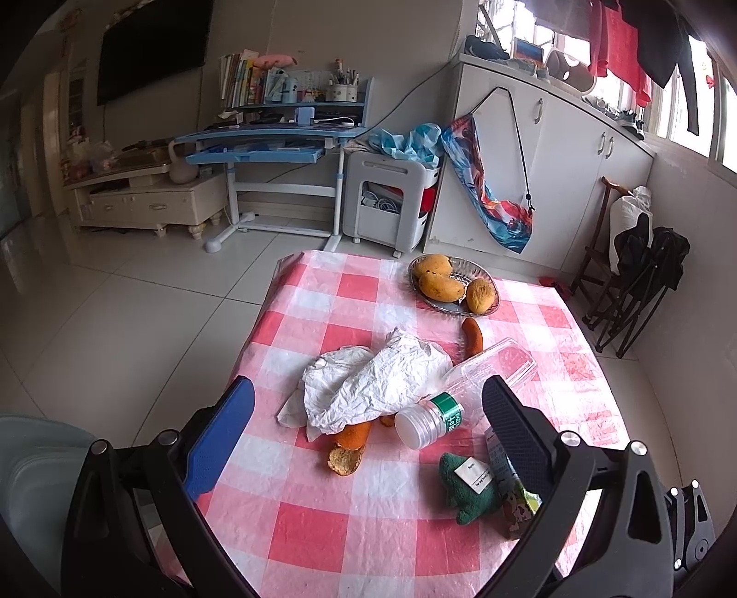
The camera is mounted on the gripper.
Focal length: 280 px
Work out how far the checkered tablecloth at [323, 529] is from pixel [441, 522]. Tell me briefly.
About 0.099 m apart.
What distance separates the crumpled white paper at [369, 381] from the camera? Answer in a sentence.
I'd estimate 0.253 m.
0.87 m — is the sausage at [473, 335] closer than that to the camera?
yes
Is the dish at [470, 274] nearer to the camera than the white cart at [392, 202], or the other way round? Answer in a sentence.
The closer one is the dish.
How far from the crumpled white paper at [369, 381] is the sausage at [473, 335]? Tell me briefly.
Roughly 0.172 m in a straight line.
